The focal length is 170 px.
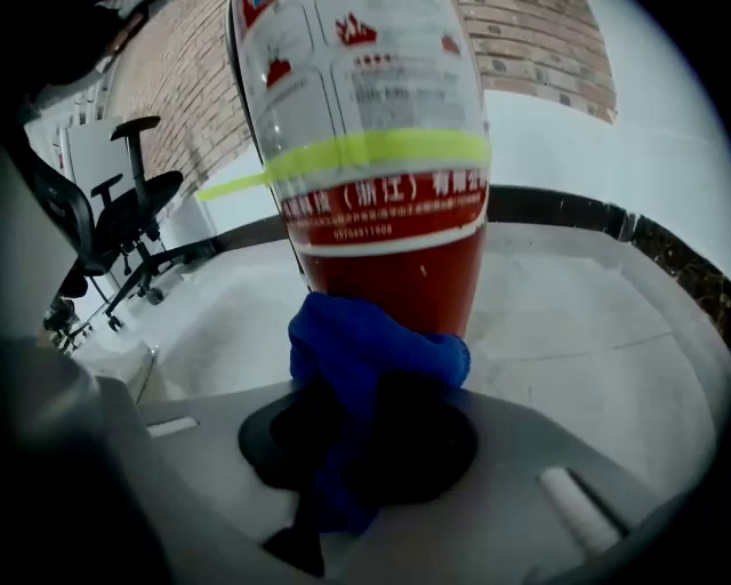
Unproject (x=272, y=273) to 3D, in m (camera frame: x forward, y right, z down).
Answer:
(0.357, -0.201, -0.028)

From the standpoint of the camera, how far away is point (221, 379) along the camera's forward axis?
0.492ft

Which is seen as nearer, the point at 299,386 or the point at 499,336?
the point at 299,386

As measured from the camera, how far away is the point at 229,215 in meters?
0.58

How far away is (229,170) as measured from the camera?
488 millimetres

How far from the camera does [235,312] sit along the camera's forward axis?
25.6 cm

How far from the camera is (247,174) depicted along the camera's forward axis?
0.48 meters

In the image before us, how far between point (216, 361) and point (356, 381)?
21.0 centimetres

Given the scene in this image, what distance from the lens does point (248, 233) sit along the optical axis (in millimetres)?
589

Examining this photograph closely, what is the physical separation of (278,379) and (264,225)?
22.70 inches

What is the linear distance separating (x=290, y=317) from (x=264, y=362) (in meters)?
0.07

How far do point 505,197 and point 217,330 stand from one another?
0.65 metres

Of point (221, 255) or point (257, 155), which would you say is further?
point (221, 255)

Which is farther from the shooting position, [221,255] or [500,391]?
[221,255]

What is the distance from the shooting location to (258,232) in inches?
22.60

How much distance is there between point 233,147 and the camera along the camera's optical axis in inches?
17.37

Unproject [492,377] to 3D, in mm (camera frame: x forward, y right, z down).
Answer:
(120, 114, 81)
